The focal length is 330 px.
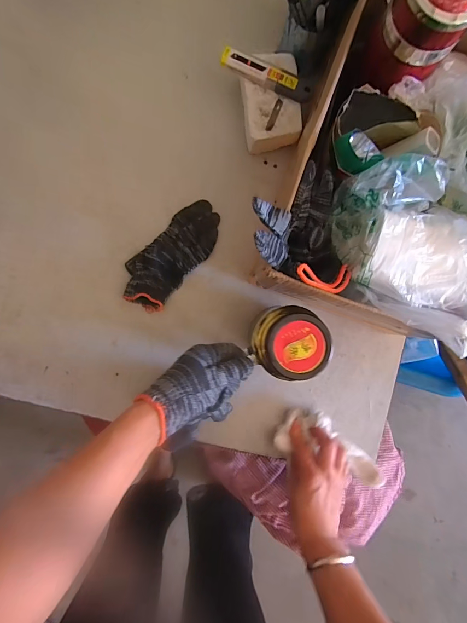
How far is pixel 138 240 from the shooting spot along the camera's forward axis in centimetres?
47.9

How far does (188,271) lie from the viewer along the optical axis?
476 millimetres

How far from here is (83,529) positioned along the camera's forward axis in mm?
267

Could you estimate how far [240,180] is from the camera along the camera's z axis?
18.91 inches

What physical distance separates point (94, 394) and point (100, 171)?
0.32 meters

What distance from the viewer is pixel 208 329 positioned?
48.7 centimetres

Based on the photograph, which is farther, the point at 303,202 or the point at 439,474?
the point at 439,474

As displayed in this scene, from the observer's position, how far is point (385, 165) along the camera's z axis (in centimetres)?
29.8

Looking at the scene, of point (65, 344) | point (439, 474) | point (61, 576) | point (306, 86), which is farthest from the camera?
point (439, 474)

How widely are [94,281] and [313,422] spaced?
1.240ft

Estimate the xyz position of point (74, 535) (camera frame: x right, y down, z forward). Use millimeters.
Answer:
(-126, 177, 261)

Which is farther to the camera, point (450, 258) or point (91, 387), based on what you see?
point (91, 387)

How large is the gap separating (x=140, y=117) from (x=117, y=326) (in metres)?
0.30

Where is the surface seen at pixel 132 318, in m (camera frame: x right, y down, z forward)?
(-0.146, 0.011, 0.475)

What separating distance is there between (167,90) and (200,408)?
44.5 centimetres

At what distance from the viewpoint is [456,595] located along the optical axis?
3.554ft

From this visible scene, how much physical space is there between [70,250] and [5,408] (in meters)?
0.85

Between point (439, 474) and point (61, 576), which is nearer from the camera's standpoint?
point (61, 576)

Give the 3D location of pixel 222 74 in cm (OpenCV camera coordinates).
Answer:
(-1.5, -34.1, 47.5)

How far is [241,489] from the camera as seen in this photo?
1.720 feet

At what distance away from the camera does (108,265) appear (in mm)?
476

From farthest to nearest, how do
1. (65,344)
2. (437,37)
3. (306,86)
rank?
1. (65,344)
2. (306,86)
3. (437,37)

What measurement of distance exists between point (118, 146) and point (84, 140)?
0.05 m
